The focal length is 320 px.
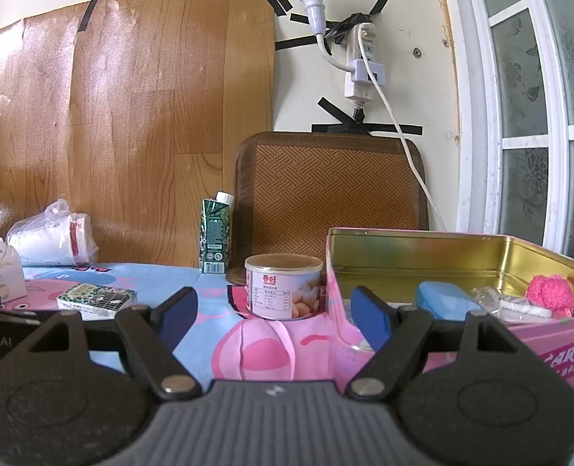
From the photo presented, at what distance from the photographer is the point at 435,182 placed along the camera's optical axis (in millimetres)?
620

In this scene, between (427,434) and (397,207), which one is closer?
(427,434)

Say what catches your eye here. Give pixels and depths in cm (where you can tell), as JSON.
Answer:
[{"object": "open pink tin", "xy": [453, 279]}, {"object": "food can", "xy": [283, 292], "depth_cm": 31.5}, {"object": "blue pack", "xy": [445, 306], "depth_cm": 23.5}, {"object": "pink fluffy ball", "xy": [549, 294]}]

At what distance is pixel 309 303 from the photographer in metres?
0.33

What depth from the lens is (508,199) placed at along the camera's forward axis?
0.53 m

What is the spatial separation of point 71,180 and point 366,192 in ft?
1.88

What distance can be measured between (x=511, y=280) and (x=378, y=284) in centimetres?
22.5

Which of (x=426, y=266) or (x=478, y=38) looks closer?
(x=426, y=266)

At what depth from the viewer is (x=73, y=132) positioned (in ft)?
1.67

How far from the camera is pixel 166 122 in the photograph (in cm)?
52.3

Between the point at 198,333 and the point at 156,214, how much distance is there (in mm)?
345

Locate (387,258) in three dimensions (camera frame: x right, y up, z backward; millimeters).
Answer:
(147, -39, -453)

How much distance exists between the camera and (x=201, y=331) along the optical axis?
28.2 cm

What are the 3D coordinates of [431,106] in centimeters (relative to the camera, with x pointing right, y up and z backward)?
(31.2, 26.5, -59.4)

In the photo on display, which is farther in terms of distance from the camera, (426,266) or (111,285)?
(426,266)

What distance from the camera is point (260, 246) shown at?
567 millimetres

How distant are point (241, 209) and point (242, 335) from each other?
312 millimetres

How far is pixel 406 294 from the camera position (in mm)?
378
